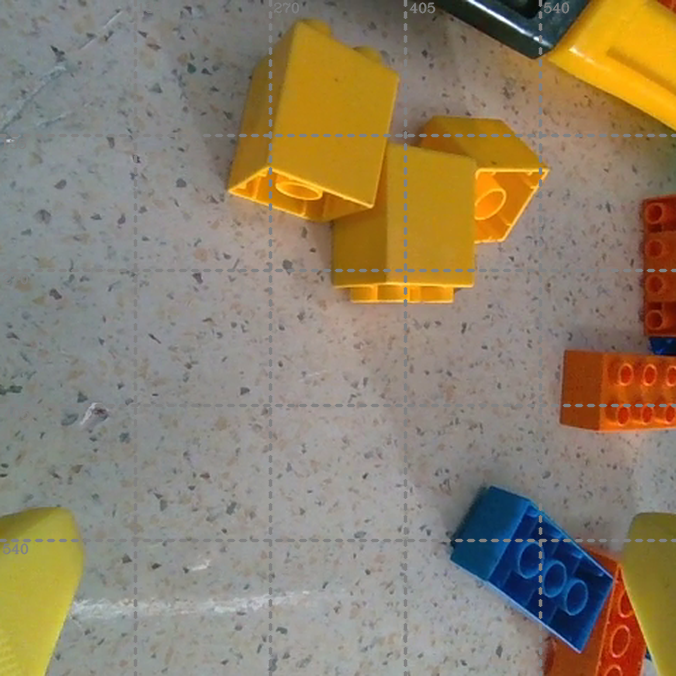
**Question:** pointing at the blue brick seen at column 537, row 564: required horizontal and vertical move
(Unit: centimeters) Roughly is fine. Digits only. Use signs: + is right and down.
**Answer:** 7, 9

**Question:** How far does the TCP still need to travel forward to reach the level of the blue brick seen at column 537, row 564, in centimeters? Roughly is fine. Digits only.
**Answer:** 7

